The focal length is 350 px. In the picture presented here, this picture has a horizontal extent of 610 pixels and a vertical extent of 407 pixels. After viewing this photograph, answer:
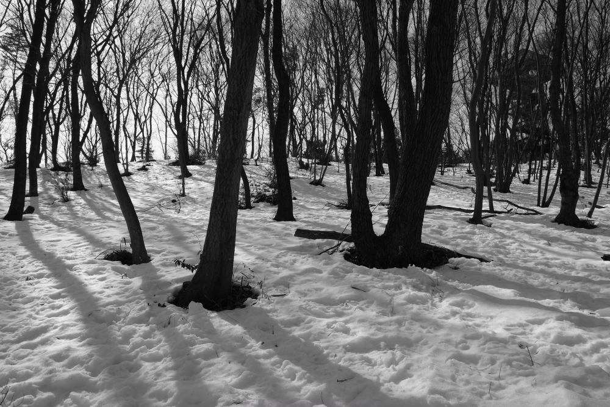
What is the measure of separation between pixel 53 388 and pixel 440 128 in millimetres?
4344

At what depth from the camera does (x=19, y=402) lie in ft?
6.98

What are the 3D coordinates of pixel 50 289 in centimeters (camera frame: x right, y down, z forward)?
(-272, 92, 372)

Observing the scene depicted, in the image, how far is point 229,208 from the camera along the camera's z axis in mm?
3387

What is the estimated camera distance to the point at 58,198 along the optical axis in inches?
430

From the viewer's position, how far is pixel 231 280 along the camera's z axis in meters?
3.58

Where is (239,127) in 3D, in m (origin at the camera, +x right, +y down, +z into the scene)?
(-0.61, -0.70, 3.23)

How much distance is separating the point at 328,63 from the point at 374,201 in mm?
4995

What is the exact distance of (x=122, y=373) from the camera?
8.09 ft

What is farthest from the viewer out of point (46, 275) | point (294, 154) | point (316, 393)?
point (294, 154)

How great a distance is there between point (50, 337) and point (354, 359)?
246cm

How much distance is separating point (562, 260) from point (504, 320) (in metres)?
2.42

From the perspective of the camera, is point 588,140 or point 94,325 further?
point 588,140

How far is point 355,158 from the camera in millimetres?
4609

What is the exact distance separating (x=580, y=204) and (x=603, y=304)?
823cm

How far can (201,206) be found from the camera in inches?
413

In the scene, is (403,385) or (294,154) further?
(294,154)

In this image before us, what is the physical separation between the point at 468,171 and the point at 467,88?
216 inches

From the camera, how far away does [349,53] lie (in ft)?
33.3

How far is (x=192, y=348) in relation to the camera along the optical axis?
9.02ft

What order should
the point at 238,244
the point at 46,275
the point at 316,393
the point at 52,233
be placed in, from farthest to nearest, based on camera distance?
the point at 52,233, the point at 238,244, the point at 46,275, the point at 316,393

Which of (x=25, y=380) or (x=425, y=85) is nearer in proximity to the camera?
(x=25, y=380)

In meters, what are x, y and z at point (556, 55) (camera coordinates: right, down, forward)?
(4.93, -2.90, 6.82)
